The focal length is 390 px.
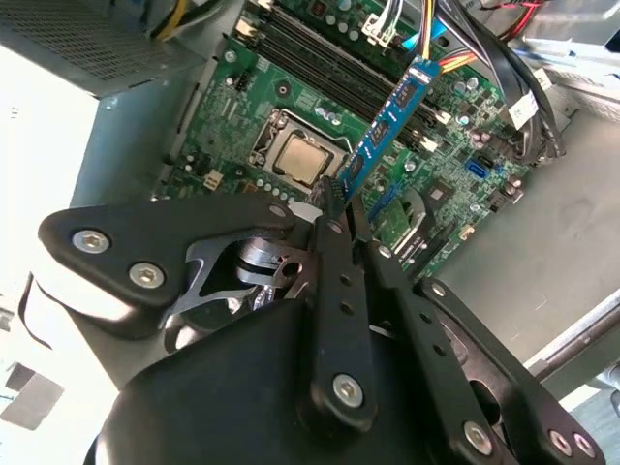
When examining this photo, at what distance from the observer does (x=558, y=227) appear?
9.90 inches

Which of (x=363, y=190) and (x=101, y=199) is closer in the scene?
(x=101, y=199)

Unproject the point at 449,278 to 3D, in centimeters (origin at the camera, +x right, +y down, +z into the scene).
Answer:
(12.2, 4.3, 33.4)

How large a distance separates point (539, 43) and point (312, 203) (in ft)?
0.494

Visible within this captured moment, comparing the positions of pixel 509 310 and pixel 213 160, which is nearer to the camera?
pixel 509 310

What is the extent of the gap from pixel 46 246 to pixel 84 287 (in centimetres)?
1.0

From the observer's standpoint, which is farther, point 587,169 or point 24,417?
point 24,417

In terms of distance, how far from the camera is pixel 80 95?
0.151m

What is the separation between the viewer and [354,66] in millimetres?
264

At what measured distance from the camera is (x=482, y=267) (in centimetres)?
30.0

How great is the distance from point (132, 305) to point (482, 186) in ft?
0.977

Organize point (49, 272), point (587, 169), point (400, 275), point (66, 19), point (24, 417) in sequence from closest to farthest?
point (49, 272) < point (400, 275) < point (66, 19) < point (587, 169) < point (24, 417)

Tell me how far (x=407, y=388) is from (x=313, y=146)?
0.237 metres

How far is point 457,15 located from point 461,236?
179mm

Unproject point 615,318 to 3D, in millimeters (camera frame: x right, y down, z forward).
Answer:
(141, 41, 174)

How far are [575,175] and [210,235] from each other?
0.870ft

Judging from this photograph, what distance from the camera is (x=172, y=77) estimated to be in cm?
22.9

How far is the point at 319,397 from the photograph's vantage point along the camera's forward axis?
0.062 metres

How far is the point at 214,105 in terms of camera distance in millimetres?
291

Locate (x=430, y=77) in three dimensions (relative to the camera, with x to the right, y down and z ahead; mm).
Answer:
(44, -55, 139)

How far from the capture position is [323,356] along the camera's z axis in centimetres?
7.0

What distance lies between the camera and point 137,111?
0.200m

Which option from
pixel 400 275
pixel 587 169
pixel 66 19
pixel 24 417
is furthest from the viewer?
pixel 24 417
